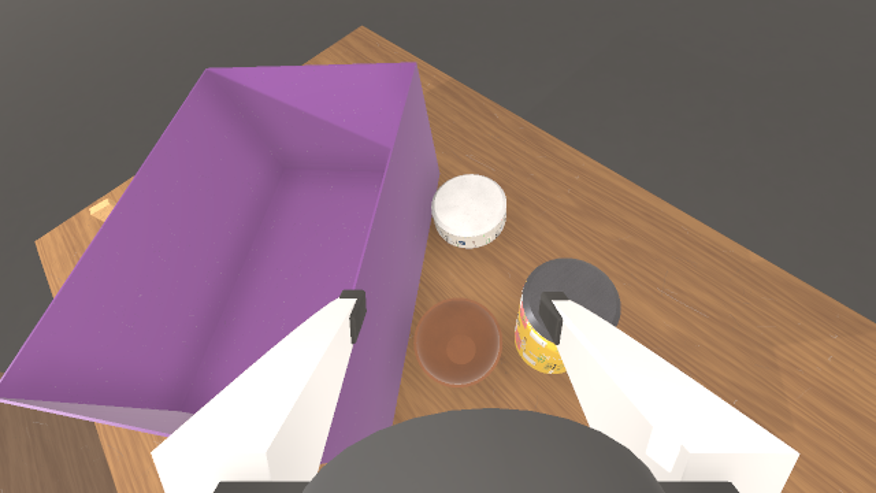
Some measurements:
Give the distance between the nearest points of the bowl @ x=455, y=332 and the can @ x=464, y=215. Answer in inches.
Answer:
2.9
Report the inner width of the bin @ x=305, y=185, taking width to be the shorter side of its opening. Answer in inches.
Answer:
8.8
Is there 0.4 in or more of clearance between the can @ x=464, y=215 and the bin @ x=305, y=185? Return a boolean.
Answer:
False
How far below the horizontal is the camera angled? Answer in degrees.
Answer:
61
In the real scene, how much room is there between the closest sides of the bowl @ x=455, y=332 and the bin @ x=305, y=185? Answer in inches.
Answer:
0.6
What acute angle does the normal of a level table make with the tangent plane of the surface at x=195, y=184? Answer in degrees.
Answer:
0
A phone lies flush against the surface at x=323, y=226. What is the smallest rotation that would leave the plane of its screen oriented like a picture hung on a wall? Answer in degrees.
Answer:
90
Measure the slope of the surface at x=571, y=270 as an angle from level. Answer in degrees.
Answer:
0
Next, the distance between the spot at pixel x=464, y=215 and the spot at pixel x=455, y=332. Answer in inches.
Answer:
4.9
